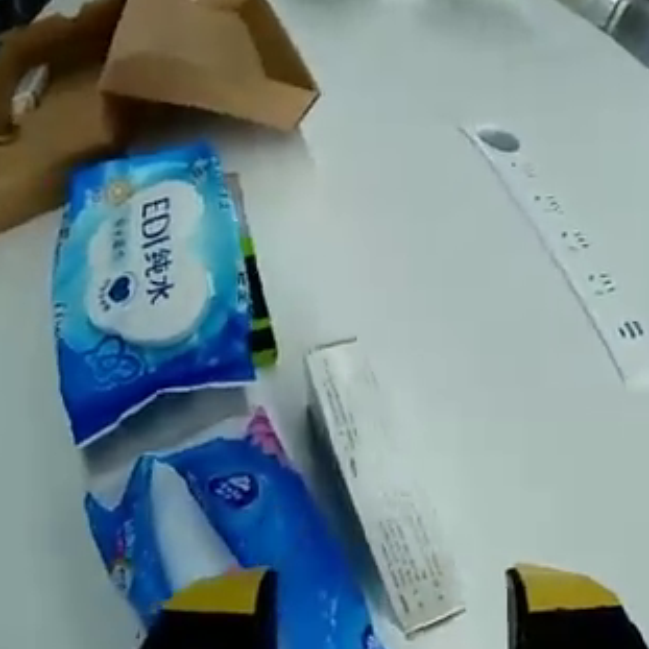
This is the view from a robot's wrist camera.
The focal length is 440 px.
If the blue wet-wipe pack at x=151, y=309 is ranked as less distant from the camera than the white power strip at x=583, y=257, is that ranking correct or wrong?
correct
Suppose the blue wet-wipe pack moved straight down the image without any sideways drift. Would it end up in the left half of the frame?
yes
Taking error as where the robot ended minus where it should be, in image x increasing rightward: if it should be at the blue wet-wipe pack but ended at the white power strip, is the error positive or negative?
positive
Does the blue wet-wipe pack miss out on being the less distant of it and the white power strip from the lens?
no
To set a sponge in the same half of the image as the white power strip, should the robot put it in the right or left half?
right
